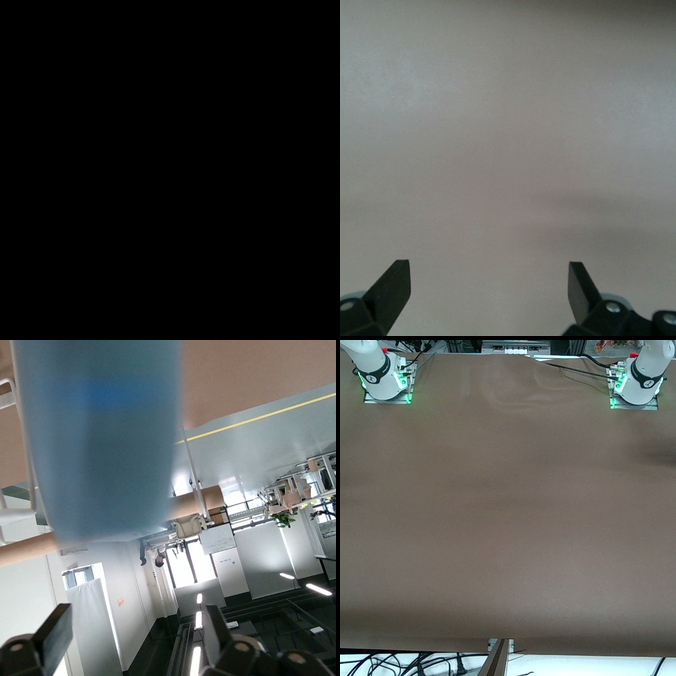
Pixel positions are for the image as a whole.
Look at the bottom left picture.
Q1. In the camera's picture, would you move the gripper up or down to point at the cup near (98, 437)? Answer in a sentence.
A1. Camera frame says up.

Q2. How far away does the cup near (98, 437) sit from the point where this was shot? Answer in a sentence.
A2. The cup near (98, 437) sits about 127 mm away.

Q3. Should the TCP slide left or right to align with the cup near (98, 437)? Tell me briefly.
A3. Left, as far as I can tell.

